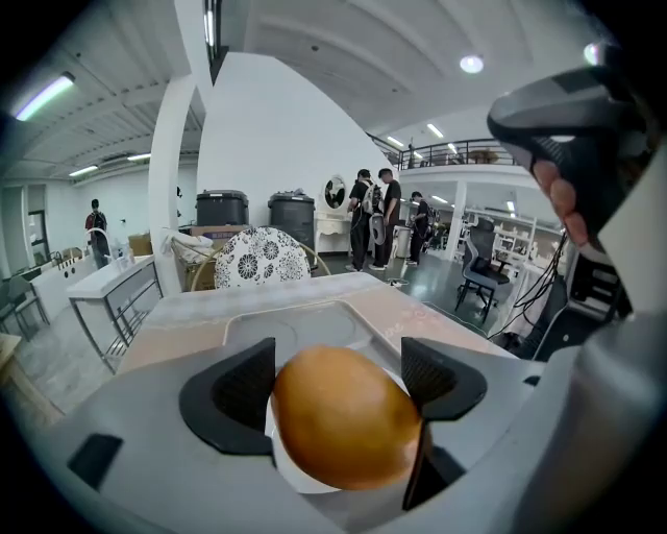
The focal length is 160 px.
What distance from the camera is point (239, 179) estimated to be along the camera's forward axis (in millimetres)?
1902

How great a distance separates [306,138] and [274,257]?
2.544 meters

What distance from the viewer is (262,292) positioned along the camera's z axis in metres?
0.362

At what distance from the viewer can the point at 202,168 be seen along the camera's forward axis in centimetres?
158.7

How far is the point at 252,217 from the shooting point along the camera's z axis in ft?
7.141

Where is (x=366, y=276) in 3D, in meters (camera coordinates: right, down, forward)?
(0.100, 0.036, 0.516)

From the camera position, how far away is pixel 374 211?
215.3 cm

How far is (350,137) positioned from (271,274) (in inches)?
123.71

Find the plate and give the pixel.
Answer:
[302,482]

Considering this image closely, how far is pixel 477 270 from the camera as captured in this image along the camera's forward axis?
157.6 centimetres

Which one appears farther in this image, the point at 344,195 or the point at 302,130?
the point at 344,195

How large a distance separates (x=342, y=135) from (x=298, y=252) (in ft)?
9.606

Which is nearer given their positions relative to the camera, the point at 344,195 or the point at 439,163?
the point at 344,195

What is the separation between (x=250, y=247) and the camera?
612 mm

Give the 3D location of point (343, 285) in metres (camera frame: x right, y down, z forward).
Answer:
(0.021, 0.054, 0.444)

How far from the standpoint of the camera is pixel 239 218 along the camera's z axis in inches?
60.09

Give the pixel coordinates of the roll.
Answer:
(346,417)

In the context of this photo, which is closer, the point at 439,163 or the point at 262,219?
the point at 262,219

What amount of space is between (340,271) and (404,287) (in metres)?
0.975
